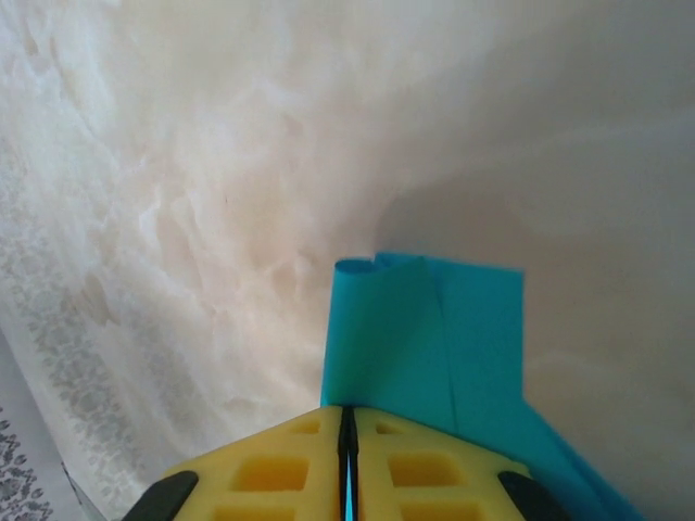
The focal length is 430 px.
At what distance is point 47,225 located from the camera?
22.1 centimetres

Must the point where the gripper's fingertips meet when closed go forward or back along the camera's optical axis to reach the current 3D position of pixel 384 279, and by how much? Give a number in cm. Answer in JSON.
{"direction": "back", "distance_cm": 2.3}

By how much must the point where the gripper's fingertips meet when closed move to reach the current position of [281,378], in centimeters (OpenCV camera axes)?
(-1.8, -0.6, 1.7)

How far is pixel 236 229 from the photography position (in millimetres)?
101

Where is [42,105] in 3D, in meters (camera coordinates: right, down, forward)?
(-0.117, -0.061, 0.163)

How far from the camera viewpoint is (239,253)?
0.340ft

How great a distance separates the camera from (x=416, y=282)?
6.7 cm

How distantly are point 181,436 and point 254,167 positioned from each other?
14.8cm

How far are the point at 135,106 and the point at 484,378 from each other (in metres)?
0.110

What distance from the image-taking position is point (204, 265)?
0.118 m

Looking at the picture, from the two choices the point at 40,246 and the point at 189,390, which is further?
the point at 40,246

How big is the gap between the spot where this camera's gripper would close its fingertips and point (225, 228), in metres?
0.055

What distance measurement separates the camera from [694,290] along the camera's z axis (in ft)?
0.148

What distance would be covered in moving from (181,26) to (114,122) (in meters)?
0.051

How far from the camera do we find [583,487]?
61 mm

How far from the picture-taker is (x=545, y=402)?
61mm

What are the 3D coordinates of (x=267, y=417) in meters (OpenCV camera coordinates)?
(-0.023, 0.044, 0.123)

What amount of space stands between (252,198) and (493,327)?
0.186ft

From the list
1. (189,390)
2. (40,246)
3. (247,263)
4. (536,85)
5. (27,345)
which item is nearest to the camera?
(536,85)

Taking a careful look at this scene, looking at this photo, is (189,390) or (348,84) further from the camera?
(189,390)

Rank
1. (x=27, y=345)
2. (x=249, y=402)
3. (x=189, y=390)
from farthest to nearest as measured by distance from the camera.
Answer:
(x=27, y=345), (x=189, y=390), (x=249, y=402)

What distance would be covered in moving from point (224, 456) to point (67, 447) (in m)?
0.593

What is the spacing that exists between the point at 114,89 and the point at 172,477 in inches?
4.15

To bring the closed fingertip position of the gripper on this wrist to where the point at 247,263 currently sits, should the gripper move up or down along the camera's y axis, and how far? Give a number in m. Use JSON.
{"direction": "up", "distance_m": 0.036}

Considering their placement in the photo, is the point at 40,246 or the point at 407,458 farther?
the point at 40,246

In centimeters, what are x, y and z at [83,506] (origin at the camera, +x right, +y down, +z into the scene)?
(-40.8, 37.2, 65.1)

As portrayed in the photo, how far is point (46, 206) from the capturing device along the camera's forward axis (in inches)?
8.27
